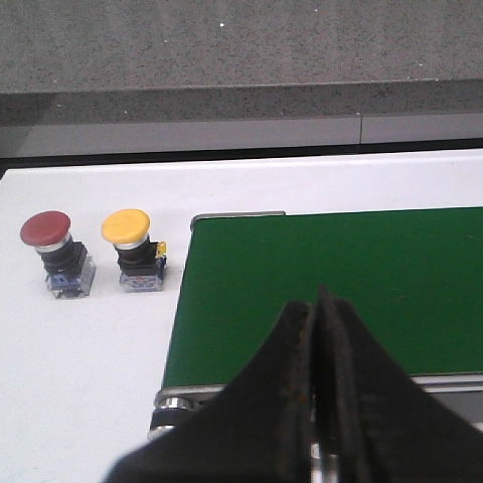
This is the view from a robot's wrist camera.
Along the gripper's axis, how far is the yellow button at 125,226 ahead of the jaws? Answer in mm. Roughly is fine. Format: JSON
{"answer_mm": 279}
Along the gripper's pointing direction, would the red button at 46,228 lie beyond a 540 mm advance? Format: JSON
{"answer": false}
How far must the arm move sideways so the gripper is aligned with the yellow button at 125,226? Answer in mm. Roughly is fine. Format: JSON Use signs: + is right.
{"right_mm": -149}
Which way is the red button at 46,228 from the gripper, left or right? Format: JSON
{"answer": "left"}
